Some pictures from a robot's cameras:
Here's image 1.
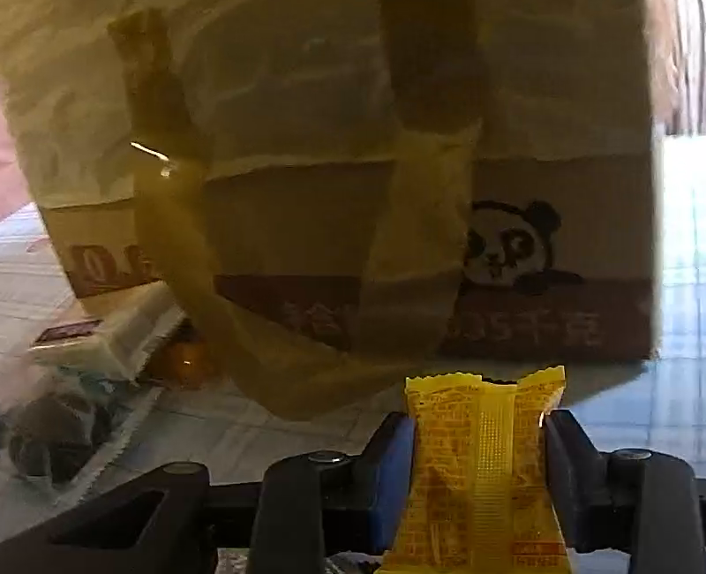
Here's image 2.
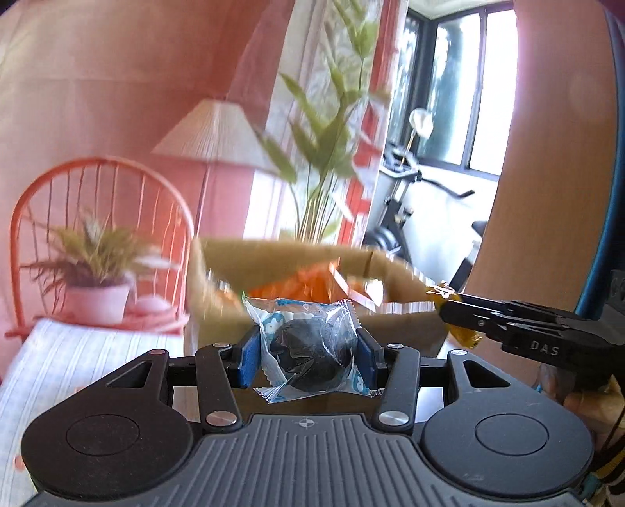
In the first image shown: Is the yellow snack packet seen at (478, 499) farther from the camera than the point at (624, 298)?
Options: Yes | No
No
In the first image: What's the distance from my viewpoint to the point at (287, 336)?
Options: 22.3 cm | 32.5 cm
22.3 cm
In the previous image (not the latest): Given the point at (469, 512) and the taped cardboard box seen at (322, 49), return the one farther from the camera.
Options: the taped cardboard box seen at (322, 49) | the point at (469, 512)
the taped cardboard box seen at (322, 49)
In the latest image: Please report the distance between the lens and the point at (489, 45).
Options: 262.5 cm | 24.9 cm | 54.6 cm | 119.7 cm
119.7 cm
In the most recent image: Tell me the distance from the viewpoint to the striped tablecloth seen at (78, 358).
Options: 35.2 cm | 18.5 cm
35.2 cm
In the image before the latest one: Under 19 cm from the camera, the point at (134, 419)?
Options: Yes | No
No
